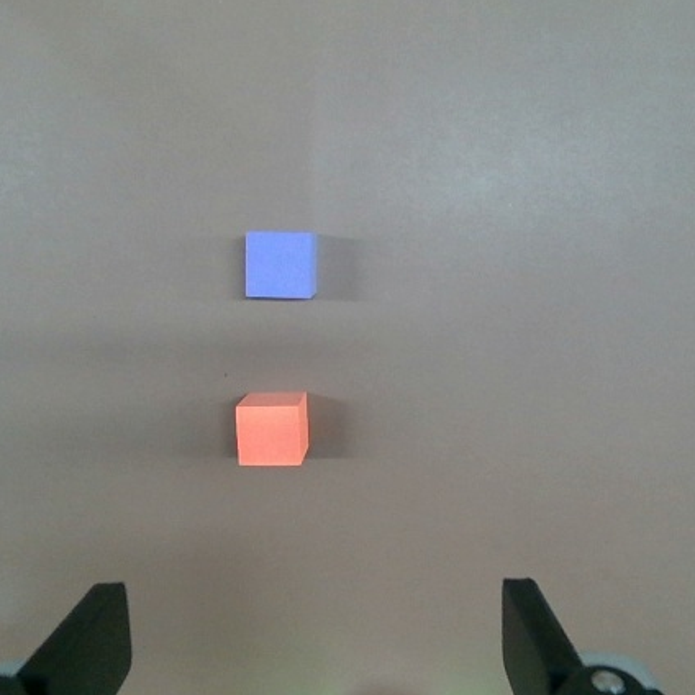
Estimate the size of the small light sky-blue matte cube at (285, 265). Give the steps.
Physical span ≈ 6.4 cm
Endpoints: (246, 265), (315, 265)
Span in pixels = 315 − 246 = 69 px
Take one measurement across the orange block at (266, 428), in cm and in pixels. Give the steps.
Physical span ≈ 6.9 cm
Endpoints: (236, 428), (307, 428)
Span in pixels = 307 − 236 = 71 px
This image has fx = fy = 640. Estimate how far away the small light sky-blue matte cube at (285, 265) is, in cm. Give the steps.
Distance from the camera = focal length × physical span / span in pixels = 640 × 6.4 / 69 = 59.4 cm
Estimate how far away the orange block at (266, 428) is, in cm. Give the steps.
Distance from the camera = focal length × physical span / span in pixels = 640 × 6.9 / 71 = 62.2 cm
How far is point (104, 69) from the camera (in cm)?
62.0
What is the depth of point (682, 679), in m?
0.705
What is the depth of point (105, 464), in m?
0.699
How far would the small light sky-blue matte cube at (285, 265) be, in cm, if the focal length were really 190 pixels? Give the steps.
Distance from the camera = focal length × physical span / span in pixels = 190 × 6.4 / 69 = 17.6 cm
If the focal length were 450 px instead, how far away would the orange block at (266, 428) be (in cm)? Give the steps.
Distance from the camera = focal length × physical span / span in pixels = 450 × 6.9 / 71 = 43.7 cm
